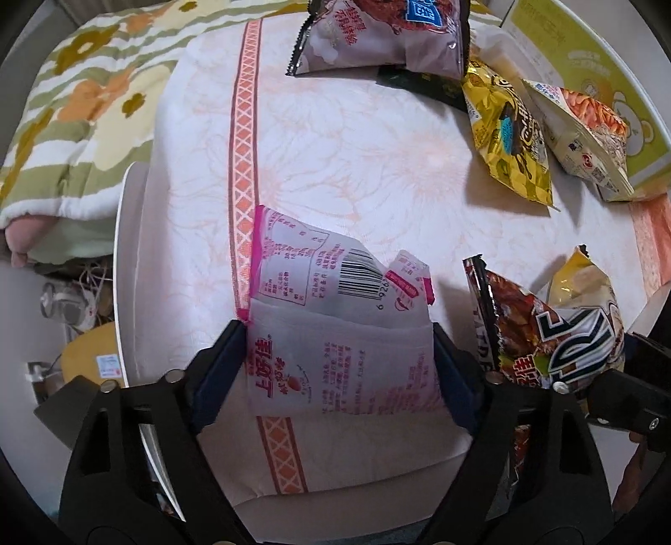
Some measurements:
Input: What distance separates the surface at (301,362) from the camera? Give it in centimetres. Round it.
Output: 9
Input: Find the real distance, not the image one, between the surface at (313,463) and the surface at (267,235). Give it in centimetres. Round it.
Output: 12
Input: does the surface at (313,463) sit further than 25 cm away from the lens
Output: Nope
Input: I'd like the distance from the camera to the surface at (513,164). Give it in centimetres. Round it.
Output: 12
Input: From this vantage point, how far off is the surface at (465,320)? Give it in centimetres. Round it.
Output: 13
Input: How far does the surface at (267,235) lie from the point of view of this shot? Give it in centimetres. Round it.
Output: 12
